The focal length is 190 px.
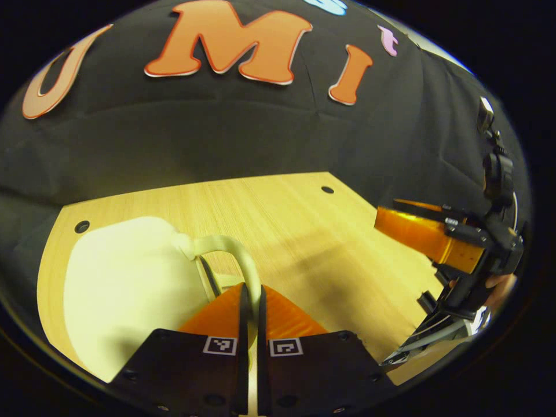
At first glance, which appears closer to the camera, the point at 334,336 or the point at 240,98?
the point at 334,336

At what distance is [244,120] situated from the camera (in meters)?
0.425

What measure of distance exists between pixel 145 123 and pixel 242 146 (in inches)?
10.89

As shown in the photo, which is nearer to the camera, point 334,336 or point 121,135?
point 334,336

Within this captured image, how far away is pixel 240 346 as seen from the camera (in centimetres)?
5.9

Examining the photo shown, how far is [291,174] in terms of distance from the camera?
2.107ft

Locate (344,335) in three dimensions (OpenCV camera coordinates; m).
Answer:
(0.035, 0.068, 0.064)

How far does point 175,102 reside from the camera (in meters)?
0.305

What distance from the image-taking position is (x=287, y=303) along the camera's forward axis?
0.360 feet

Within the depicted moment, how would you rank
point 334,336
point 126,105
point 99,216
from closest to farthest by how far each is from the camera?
point 334,336
point 126,105
point 99,216

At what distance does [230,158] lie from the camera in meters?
0.504

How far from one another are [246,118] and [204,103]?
12.1cm

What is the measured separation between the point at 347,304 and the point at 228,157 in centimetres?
51.3

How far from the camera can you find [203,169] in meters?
0.491

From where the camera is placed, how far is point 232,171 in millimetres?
544

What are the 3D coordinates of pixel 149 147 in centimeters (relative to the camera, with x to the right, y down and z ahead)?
(-31.9, -18.1, 35.8)

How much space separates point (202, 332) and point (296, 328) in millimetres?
50
